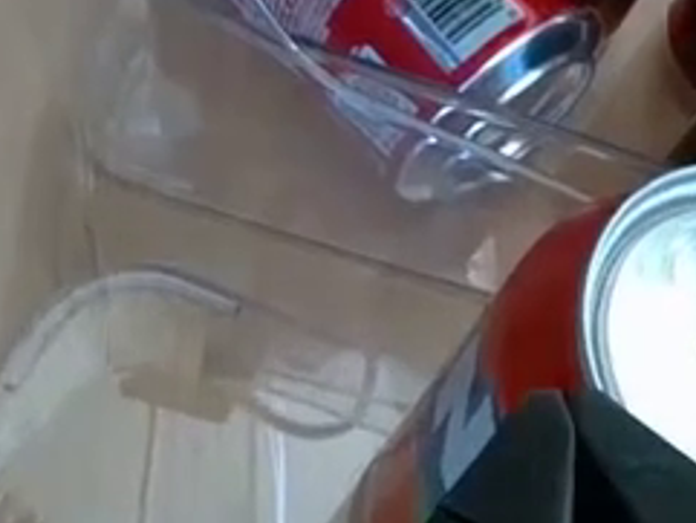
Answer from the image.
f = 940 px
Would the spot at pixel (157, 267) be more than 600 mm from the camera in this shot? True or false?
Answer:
False.
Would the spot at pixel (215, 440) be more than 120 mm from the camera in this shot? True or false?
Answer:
True.
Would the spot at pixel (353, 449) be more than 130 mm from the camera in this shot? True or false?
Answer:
True.
